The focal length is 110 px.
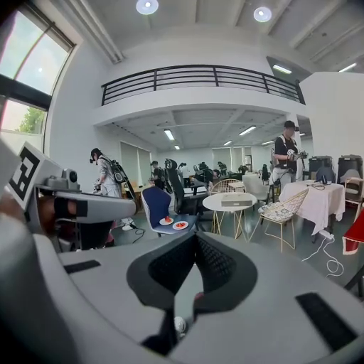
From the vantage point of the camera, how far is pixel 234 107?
2.01 meters

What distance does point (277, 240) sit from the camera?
921 millimetres

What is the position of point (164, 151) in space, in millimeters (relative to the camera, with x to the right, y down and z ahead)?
(-916, -1550, 5454)

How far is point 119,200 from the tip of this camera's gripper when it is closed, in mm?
97

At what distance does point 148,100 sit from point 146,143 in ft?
12.17

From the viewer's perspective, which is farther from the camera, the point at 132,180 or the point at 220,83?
the point at 132,180

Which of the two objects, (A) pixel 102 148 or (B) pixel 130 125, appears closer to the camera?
(A) pixel 102 148

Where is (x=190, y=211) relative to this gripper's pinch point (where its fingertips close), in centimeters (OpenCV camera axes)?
(9.5, 33.5, 130.3)

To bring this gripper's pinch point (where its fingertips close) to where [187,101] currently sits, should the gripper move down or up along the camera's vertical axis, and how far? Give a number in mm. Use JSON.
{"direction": "up", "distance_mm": 1760}

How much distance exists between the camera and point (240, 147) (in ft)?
15.96

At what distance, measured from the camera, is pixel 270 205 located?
966 millimetres

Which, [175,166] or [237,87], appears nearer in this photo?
[175,166]

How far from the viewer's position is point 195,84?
6.755 ft

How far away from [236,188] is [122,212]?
7.960 feet

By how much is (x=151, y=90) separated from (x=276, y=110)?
323.2cm

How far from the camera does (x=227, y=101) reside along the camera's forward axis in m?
1.90

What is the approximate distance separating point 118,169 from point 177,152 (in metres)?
3.91

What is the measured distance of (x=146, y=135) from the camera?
4545mm

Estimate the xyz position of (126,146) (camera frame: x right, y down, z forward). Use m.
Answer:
(-2.183, -1.382, 3.955)

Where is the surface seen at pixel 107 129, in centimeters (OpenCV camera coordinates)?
(-223.7, -150.9, 274.0)

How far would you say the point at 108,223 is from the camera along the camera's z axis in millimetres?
141

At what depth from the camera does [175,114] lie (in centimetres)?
290.5

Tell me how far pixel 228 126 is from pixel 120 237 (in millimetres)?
4676

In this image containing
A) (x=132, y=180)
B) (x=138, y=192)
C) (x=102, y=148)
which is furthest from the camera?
(x=132, y=180)

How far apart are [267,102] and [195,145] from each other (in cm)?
366.9

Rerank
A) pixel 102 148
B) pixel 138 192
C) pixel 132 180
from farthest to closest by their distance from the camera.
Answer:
pixel 132 180 > pixel 138 192 > pixel 102 148

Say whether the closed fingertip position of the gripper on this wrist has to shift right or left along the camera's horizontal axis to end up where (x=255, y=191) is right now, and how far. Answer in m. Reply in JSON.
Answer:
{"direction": "right", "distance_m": 1.079}
